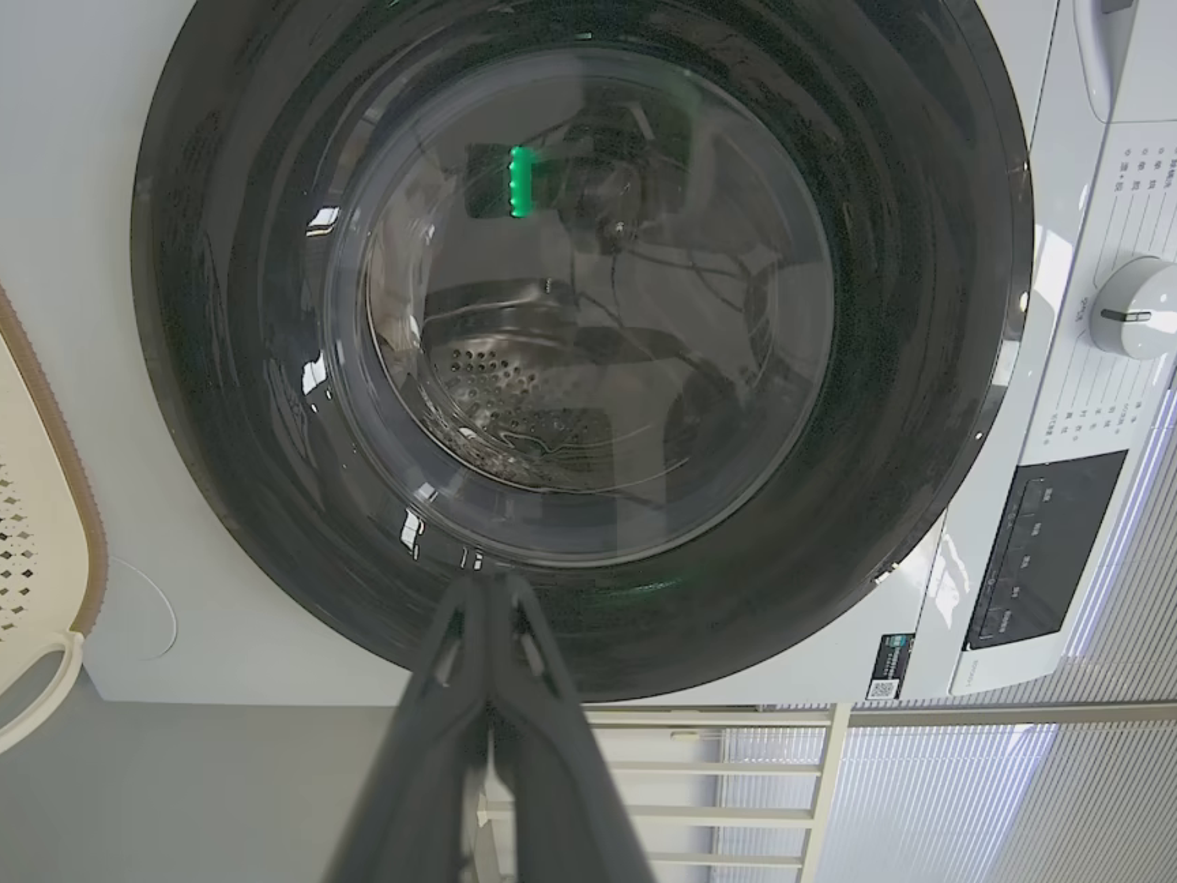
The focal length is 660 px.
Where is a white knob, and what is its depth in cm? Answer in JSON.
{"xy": [1153, 295], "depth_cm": 30.7}
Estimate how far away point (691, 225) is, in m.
0.37
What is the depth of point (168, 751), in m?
0.68
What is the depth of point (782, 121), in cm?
31.4
